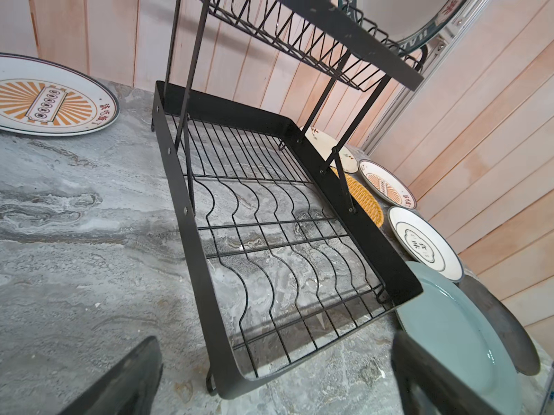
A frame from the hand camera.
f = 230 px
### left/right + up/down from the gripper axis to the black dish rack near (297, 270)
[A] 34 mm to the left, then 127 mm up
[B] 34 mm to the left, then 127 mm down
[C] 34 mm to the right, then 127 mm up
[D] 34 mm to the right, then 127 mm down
[D] 34 mm to the right, then 127 mm down

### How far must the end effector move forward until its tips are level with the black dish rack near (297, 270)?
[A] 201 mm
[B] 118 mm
[A] 201 mm

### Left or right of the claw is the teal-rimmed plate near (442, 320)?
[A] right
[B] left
[A] right

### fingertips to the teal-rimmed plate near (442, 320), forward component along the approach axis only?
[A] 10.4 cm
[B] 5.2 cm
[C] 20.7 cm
[C] 20.7 cm

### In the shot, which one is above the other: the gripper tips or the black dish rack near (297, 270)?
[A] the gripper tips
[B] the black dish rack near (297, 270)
[B] the black dish rack near (297, 270)

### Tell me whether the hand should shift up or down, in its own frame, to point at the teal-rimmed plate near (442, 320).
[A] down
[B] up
[A] down

